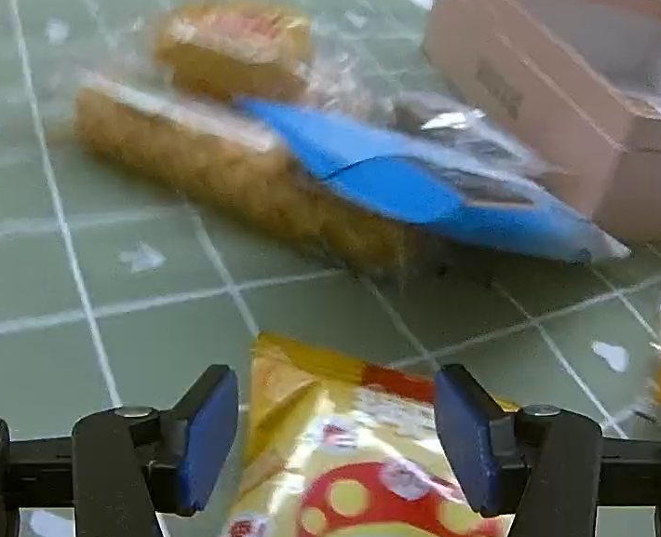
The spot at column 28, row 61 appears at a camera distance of 32.7 centimetres.
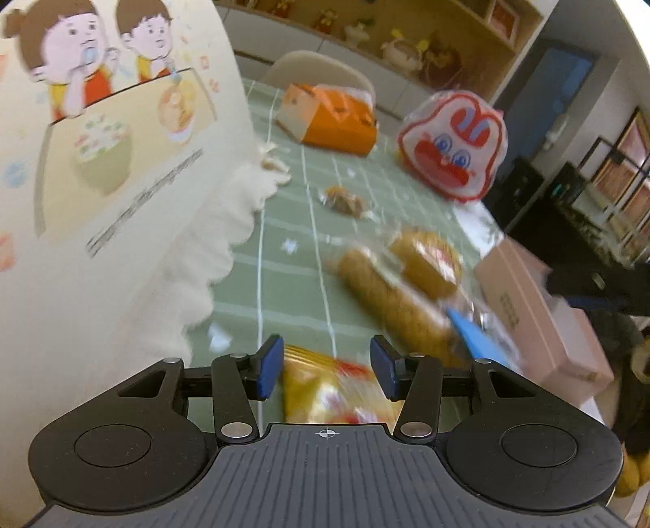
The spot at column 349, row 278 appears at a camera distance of 23.9 centimetres.
